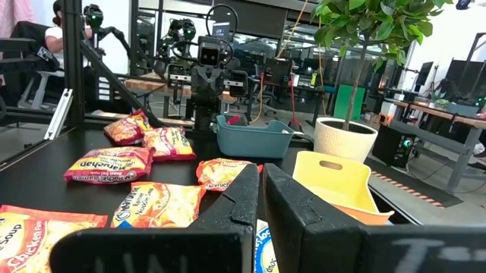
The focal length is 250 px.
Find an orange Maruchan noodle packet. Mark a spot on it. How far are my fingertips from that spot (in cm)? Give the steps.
Where the fingertips would meet: pixel (266, 178), depth ~ 10.9 cm
Orange Maruchan noodle packet: pixel (159, 205), depth ~ 33.5 cm
Ahead = object depth - fingertip depth = 33.5 - 10.9 = 22.6 cm
Right of the fingertips ~ -12.2 cm
Down from the fingertips ~ 7.5 cm
Total distance = sqrt(ahead**2 + right**2 + down**2) = sqrt(22.6**2 + (-12.2)**2 + 7.5**2) = 26.8 cm
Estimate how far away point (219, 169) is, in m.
0.49
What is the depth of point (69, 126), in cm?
68.6
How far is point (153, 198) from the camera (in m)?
0.35
